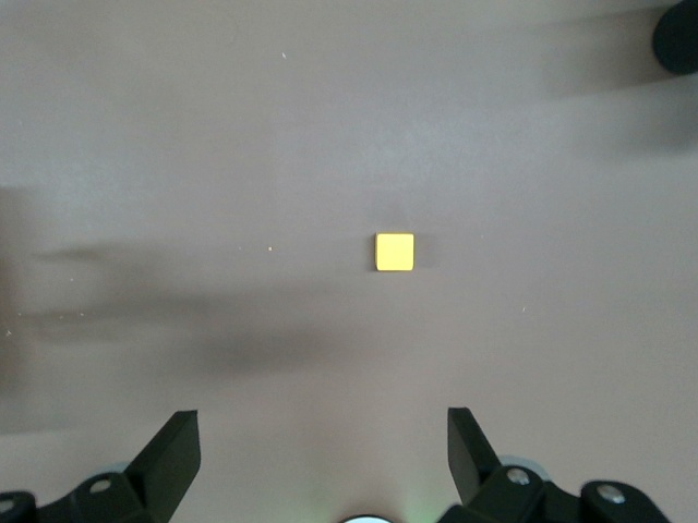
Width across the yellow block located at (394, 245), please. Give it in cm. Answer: 5.3 centimetres
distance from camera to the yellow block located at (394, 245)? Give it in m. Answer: 0.588 metres
